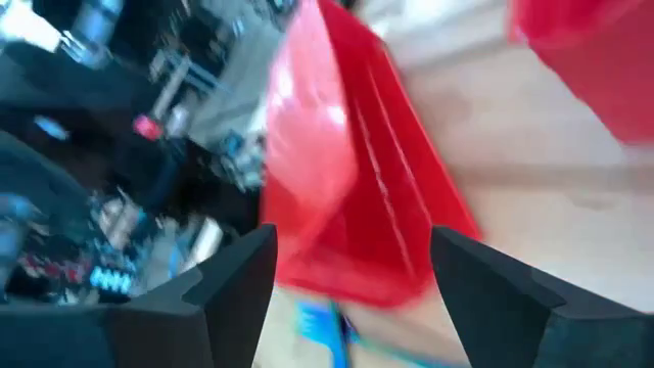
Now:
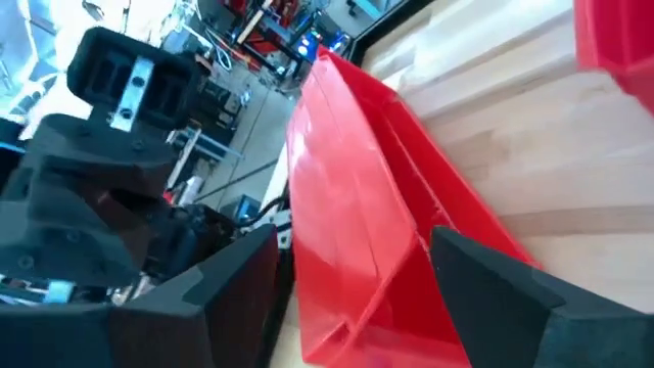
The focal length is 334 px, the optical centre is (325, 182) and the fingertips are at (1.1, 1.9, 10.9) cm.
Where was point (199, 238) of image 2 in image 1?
[181, 169]
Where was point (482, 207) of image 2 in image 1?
[438, 161]
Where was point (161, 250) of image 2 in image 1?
[138, 174]
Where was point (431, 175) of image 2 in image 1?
[399, 128]
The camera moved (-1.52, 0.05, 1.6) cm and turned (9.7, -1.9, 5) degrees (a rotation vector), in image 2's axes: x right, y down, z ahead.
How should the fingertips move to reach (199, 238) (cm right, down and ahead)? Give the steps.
In image 1: (181, 169)
Lens distortion: small
Without the rotation = (181, 169) rotated by (-9.7, 1.9, -5) degrees = (194, 238)
Parallax in x = 194 - 199 = -5 px, too small to triangulate
Depth by eye ≈ 32.3 cm
Right of the camera = (x - centre x) * depth / focal length = (199 - 325) * 32.3 / 334 = -12.2 cm
Down from the camera = (y - centre y) * depth / focal length = (238 - 182) * 32.3 / 334 = 5.4 cm
Offset = (right, down, depth) - fingertips = (-12.2, 5.4, 32.3) - (1.1, 1.9, 10.9) = (-13.3, 3.5, 21.4) cm
Would the fingertips close on that exact spot? no
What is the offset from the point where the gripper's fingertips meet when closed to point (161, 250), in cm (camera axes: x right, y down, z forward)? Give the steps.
In image 1: (138, 174)
Lens distortion: small
Without the rotation = (138, 174) rotated by (-9.7, 1.9, -5) degrees = (152, 246)
Parallax in x = 152 - 161 = -9 px, too small to triangulate
Depth by eye ≈ 30.4 cm
Right of the camera = (x - centre x) * depth / focal length = (161 - 325) * 30.4 / 334 = -14.9 cm
Down from the camera = (y - centre y) * depth / focal length = (250 - 182) * 30.4 / 334 = 6.2 cm
Offset = (right, down, depth) - fingertips = (-14.9, 6.2, 30.4) - (1.1, 1.9, 10.9) = (-16.0, 4.3, 19.5) cm
Would the fingertips close on that exact spot? no
